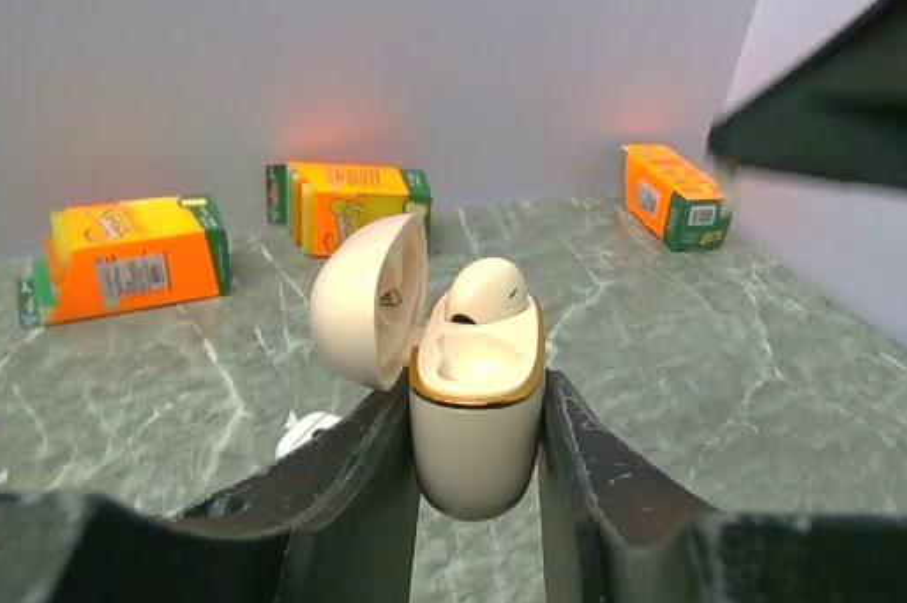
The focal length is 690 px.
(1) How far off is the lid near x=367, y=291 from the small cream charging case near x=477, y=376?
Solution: 2.3 centimeters.
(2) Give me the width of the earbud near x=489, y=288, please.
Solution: 1.5 centimeters.
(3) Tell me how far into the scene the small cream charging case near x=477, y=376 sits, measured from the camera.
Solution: 11.6 centimeters.
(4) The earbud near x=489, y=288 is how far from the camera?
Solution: 13.5 centimeters.
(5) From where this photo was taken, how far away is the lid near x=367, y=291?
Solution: 11.1 centimeters.
